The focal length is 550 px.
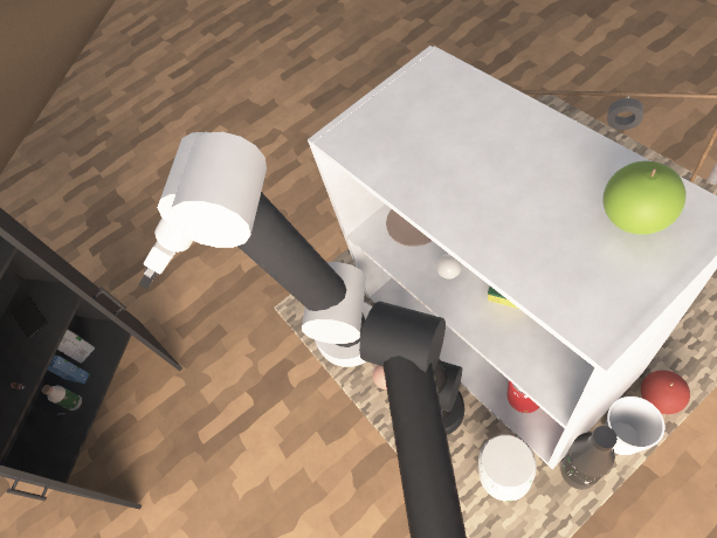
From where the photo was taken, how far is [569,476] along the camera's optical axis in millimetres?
884

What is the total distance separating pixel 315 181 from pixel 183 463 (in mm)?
1174

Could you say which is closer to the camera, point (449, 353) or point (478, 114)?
point (478, 114)

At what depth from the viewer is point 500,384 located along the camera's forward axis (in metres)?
1.016

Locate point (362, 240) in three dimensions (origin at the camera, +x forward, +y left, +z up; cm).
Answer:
(95.6, -0.6, 5.0)

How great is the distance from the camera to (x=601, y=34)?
2.381 meters

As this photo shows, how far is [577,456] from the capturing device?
802 mm

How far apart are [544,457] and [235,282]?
4.624 feet

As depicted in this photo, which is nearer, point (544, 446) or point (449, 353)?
point (544, 446)

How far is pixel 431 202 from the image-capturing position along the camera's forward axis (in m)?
0.678

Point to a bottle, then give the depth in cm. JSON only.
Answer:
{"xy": [590, 457], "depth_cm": 77.8}

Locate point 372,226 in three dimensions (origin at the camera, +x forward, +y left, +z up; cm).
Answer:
(96.7, -2.4, 7.6)

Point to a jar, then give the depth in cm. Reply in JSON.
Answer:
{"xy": [507, 467], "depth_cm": 84.9}

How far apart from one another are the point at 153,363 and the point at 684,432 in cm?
170.6

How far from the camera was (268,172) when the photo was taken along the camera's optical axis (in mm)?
2337

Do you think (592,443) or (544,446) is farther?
(544,446)

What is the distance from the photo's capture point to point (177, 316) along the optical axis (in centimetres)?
204.5

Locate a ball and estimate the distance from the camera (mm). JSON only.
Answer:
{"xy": [448, 267], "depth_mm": 854}

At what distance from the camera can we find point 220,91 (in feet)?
8.790

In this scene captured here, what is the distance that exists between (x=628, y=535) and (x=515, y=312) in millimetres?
977
